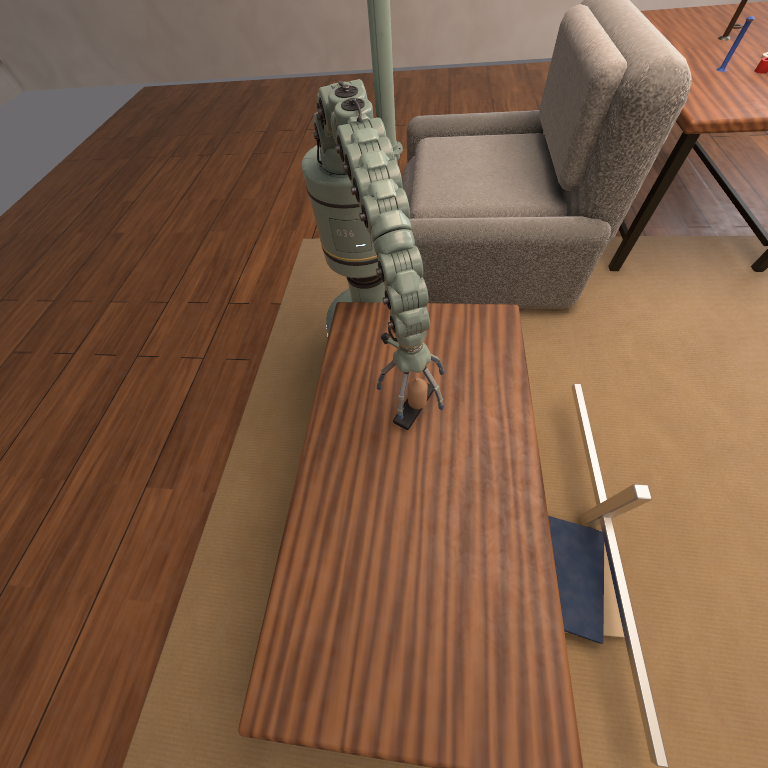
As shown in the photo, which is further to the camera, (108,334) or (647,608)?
(108,334)

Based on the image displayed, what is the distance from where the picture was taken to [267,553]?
135.6cm

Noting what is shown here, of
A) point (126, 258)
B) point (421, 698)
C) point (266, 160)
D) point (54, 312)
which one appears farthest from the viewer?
point (266, 160)

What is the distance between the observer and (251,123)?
3.452m

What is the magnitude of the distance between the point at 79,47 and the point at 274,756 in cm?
656.4

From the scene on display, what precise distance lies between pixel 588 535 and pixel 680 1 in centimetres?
502.7

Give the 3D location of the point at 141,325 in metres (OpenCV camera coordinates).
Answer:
(-1.416, -0.342, 2.084)

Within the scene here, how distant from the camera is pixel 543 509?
3.158ft

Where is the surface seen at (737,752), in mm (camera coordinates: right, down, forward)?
(979, 1020, 988)

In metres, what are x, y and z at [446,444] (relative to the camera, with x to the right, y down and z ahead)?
(0.190, 0.183, 1.082)

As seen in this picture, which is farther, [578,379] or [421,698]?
[578,379]

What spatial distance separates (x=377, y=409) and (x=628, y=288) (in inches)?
65.31

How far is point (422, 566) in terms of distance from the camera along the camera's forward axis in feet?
2.991

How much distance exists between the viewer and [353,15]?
11.873 feet

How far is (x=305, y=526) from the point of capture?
98.6 cm

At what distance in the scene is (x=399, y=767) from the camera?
3.357 ft

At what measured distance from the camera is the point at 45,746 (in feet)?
3.663

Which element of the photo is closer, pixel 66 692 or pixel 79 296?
pixel 66 692

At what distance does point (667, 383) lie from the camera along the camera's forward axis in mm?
1609

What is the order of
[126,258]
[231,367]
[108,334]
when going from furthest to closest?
[126,258], [108,334], [231,367]

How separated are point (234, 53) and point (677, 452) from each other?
17.994 feet

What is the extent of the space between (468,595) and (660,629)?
2.566 ft

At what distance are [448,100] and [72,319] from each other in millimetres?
3610
